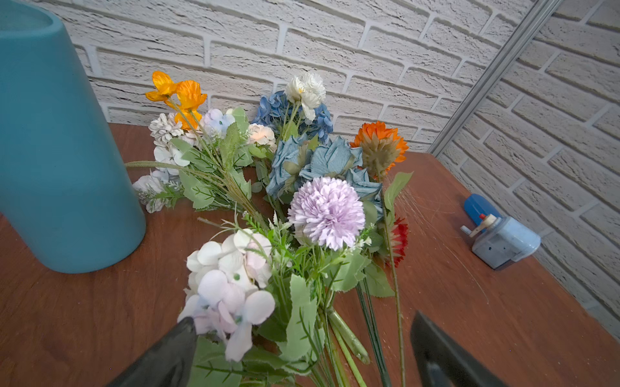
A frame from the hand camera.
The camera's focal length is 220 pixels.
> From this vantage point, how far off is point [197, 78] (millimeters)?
421 millimeters
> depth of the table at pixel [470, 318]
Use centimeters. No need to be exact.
34 centimeters
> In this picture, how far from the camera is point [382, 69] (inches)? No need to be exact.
20 inches
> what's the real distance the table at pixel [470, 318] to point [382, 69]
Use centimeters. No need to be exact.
50 centimeters
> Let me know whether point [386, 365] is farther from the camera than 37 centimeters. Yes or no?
no
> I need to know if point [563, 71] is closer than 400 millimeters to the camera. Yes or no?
no
